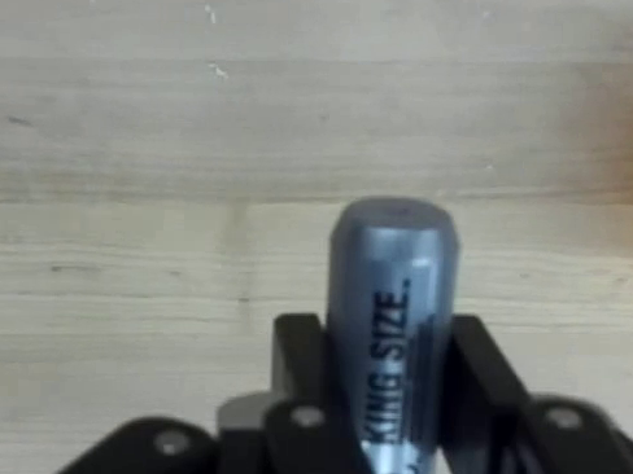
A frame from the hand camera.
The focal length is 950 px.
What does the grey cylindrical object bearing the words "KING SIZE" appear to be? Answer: A large marker
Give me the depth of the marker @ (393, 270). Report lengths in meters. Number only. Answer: 0.154
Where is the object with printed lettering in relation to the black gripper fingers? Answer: The object with printed lettering is between the two black gripper fingers.
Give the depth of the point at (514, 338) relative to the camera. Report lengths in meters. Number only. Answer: 0.314
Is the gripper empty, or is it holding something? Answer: Holding something
